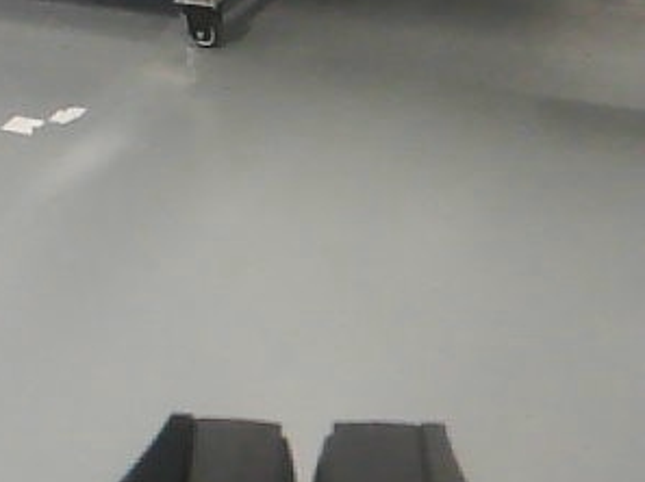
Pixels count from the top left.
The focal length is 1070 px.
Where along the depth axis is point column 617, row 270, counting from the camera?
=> ~155.5 cm.
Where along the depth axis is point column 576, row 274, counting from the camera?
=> ~155.0 cm.
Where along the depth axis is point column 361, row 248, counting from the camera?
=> ~162.5 cm.
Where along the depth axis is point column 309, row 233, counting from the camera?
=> ~166.2 cm.
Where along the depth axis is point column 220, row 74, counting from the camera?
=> ~209.7 cm.
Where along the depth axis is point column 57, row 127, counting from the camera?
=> ~196.2 cm.
